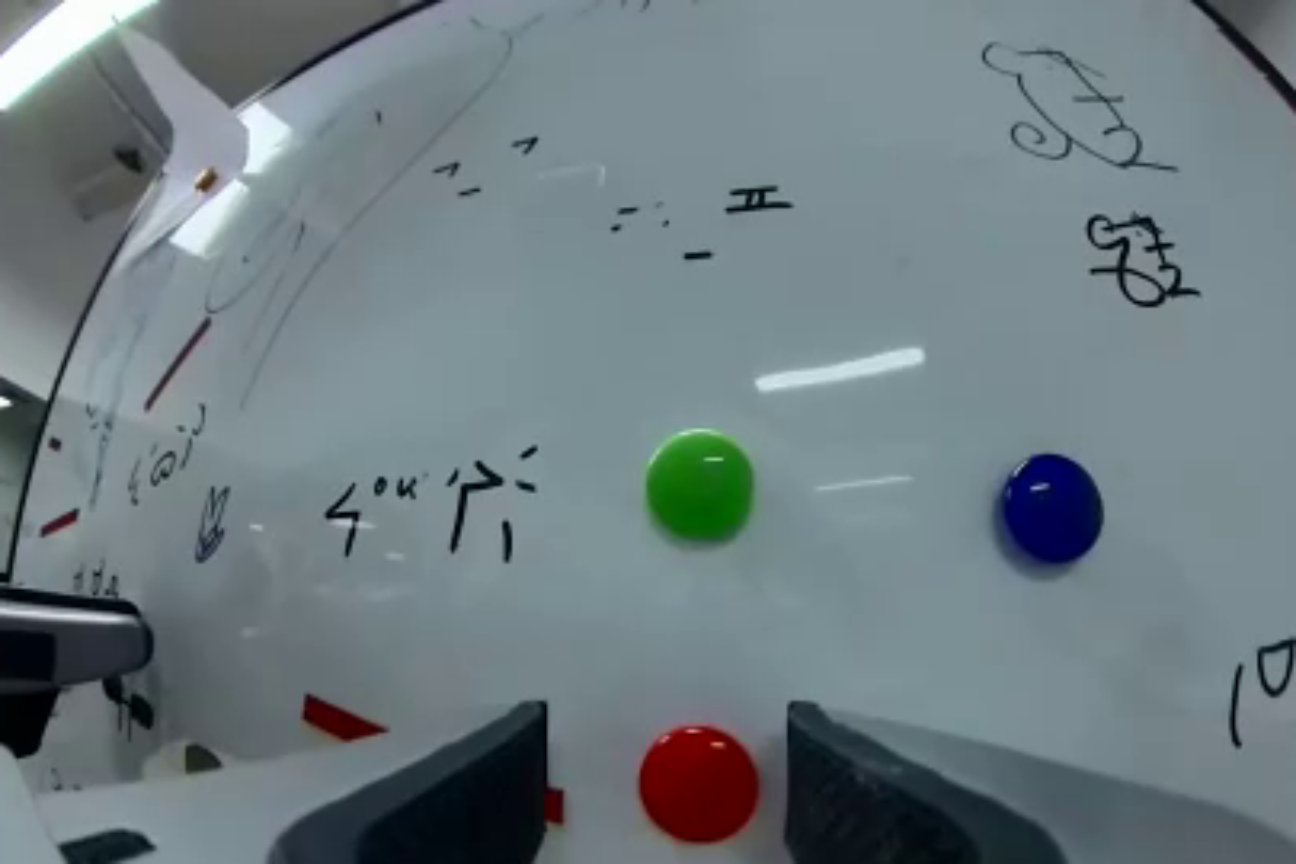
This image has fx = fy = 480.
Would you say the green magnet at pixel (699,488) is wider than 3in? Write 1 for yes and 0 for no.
0
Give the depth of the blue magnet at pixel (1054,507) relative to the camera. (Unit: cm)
10.6cm
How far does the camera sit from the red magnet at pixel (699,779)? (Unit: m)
0.110m
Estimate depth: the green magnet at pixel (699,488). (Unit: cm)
12.8cm
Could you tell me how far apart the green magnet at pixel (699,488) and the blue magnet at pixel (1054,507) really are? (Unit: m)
0.094m
